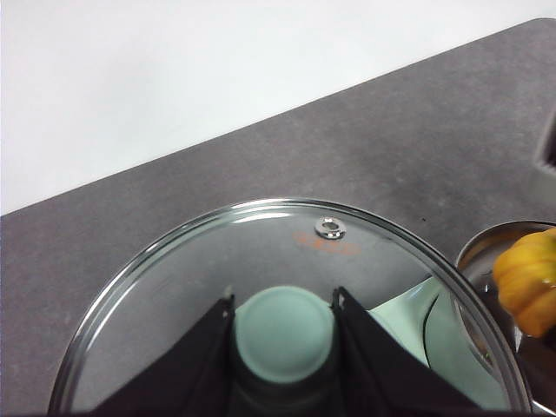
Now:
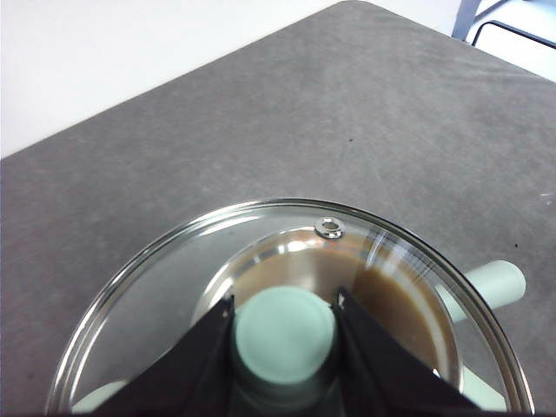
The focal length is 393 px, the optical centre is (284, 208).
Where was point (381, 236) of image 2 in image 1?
moved
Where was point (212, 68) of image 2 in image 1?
[406, 73]
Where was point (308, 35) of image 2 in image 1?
[501, 50]
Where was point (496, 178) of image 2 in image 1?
out of view
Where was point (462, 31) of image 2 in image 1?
out of view
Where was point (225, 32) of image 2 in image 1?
[423, 42]
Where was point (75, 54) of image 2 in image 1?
[307, 53]
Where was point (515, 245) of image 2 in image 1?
out of view
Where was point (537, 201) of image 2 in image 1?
out of view
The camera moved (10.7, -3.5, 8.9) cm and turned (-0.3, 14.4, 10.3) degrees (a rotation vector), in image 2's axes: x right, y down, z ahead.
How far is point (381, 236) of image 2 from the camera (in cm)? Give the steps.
Same point in image 1: it moved, so can't triangulate
Depth: about 16.9 cm
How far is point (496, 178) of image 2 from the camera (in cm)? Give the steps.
Same point in image 1: out of view, so can't triangulate
Depth: about 51.4 cm
